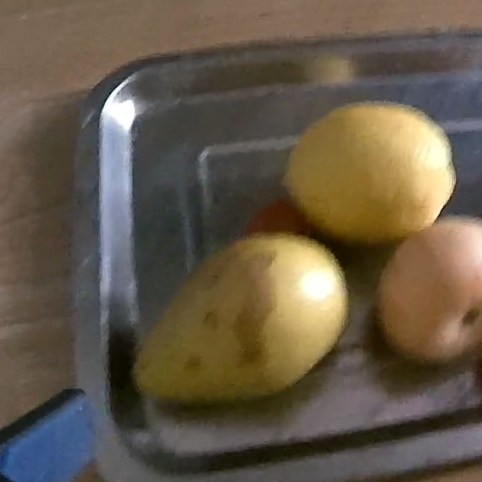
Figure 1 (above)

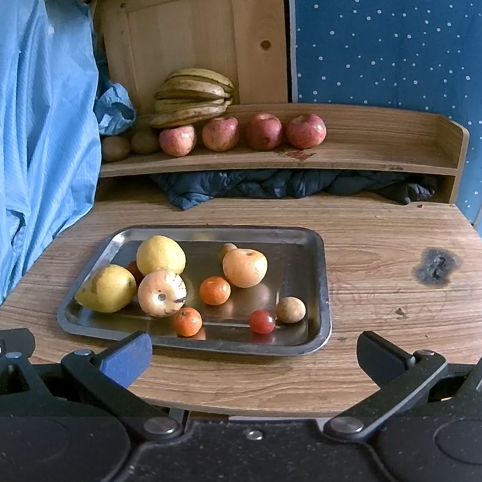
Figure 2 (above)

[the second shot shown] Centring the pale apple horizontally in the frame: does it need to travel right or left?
right
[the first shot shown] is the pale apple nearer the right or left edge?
right
